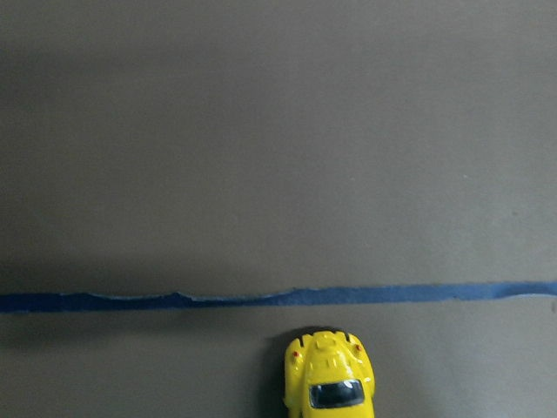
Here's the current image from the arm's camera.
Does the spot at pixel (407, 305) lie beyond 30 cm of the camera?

no

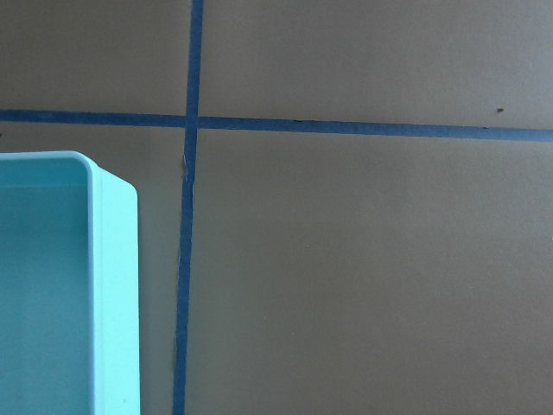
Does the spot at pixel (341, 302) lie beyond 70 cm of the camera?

no

